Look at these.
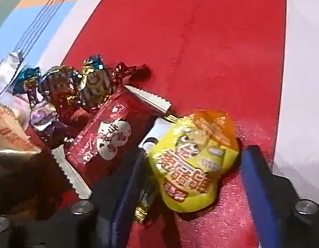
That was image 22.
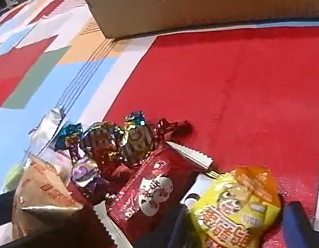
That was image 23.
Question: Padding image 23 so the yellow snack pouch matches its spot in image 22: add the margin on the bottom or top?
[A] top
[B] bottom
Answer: B

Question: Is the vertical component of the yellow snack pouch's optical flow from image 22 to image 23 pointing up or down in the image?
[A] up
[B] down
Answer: B

